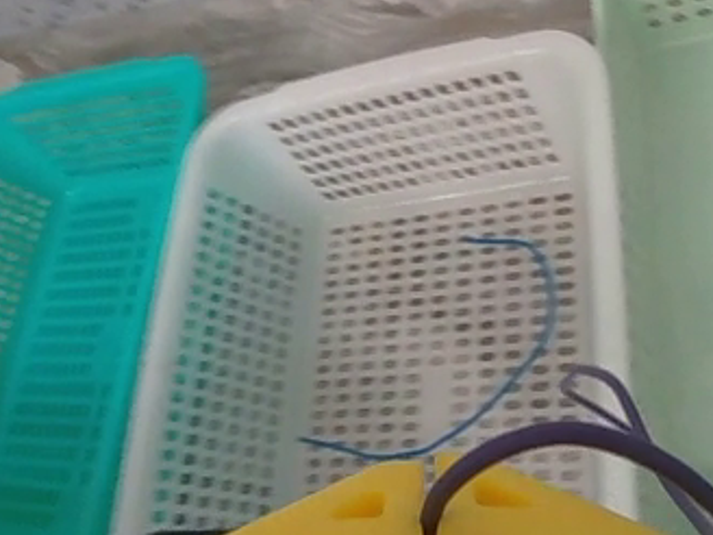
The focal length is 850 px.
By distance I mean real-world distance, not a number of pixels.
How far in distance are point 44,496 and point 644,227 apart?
1.488 ft

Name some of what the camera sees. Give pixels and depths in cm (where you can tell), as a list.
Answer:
- teal basket (3,312): 69.8 cm
- dark cable (592,436)

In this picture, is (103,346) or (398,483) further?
(103,346)

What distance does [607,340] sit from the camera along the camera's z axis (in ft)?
1.18

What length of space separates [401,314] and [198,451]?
0.14 metres

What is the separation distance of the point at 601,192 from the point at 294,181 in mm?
235

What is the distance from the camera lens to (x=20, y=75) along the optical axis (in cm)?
86.1

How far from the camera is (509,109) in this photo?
47.5 cm

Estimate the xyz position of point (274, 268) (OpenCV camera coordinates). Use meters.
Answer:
(-0.052, 0.000, 0.559)

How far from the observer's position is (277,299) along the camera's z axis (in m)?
0.56

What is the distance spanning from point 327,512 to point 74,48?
834mm

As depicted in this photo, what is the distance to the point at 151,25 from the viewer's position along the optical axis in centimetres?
78.6

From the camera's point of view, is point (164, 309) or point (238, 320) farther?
point (238, 320)

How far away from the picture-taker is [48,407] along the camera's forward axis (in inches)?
25.92

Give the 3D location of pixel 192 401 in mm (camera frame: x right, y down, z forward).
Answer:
(-92, 75, 499)

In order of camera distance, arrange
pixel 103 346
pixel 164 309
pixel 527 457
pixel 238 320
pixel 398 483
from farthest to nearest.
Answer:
pixel 103 346 > pixel 238 320 > pixel 164 309 > pixel 527 457 > pixel 398 483

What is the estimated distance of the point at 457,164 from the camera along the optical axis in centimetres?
52.1

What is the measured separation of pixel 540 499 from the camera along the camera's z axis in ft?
0.27
